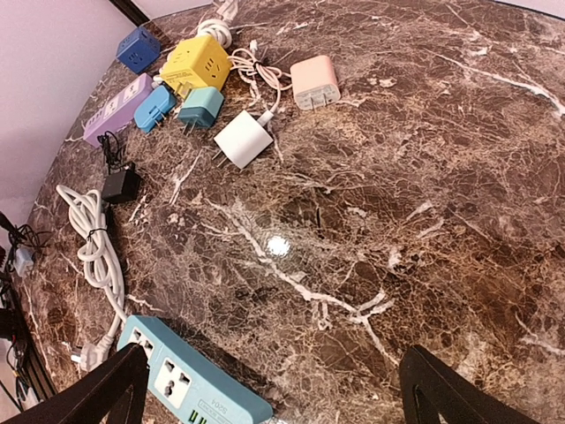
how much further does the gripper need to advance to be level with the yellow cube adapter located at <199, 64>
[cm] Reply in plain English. The along-axis distance from the fingertips to the yellow cube adapter located at <199, 64> works out to 29.0 centimeters.
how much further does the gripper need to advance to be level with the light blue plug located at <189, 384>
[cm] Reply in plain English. The along-axis distance from the fingertips to the light blue plug located at <189, 384> works out to 6.6 centimeters.
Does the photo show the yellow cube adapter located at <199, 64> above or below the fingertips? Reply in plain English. The yellow cube adapter located at <199, 64> appears above the fingertips in the photo.
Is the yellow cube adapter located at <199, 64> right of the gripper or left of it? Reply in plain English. Measured against the claw, the yellow cube adapter located at <199, 64> lies left.
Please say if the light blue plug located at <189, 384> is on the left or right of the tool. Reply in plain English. For alignment with the light blue plug located at <189, 384>, the direction of travel is left.
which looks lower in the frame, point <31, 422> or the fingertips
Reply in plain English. In the frame, point <31, 422> appears lower than the fingertips.
